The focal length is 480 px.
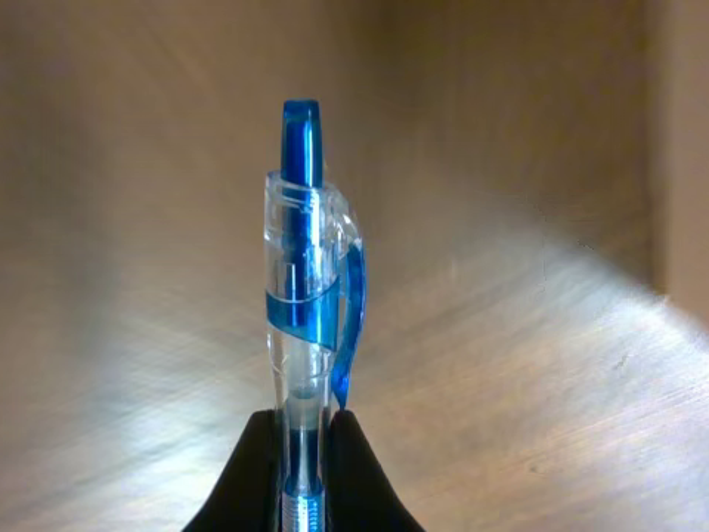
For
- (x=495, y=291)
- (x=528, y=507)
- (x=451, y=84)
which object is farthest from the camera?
(x=528, y=507)

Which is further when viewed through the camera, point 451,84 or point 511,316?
point 511,316

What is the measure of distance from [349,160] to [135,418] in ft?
0.357

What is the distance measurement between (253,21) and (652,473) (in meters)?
0.224

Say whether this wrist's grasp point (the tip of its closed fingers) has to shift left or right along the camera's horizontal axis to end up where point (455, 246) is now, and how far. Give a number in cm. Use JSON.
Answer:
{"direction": "right", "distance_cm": 3.9}

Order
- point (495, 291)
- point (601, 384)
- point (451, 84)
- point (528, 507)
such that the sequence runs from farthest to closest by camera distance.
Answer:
point (528, 507)
point (601, 384)
point (495, 291)
point (451, 84)

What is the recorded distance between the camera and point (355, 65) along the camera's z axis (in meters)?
0.116

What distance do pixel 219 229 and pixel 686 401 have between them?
0.593ft

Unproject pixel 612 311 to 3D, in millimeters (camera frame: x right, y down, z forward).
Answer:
(83, 15, 163)

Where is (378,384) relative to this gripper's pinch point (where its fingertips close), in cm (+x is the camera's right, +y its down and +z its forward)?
(1.8, 0.6, 6.7)

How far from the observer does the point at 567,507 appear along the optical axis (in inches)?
8.18

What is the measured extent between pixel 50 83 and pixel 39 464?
128 mm

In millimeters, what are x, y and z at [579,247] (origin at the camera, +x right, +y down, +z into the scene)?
(67, -6, 150)

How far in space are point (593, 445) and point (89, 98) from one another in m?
0.206

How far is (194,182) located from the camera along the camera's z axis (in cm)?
12.2

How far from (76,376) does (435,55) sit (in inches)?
5.44

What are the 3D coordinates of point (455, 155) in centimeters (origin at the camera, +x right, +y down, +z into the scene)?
(2.7, -2.9, 13.0)

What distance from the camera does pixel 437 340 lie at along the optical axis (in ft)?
0.516

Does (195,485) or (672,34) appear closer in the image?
(672,34)

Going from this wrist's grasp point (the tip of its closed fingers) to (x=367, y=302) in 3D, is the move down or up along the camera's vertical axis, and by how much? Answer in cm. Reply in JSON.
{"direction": "up", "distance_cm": 2.3}

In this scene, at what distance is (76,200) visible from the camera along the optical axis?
11.8cm

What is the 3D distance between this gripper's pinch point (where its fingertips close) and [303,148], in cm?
5.7

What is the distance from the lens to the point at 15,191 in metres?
0.115

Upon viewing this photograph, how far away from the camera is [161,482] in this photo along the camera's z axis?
0.167 metres

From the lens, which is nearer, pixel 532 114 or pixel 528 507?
pixel 532 114

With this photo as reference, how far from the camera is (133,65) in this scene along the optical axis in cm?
10.7

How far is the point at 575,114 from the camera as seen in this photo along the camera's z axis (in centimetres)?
13.1
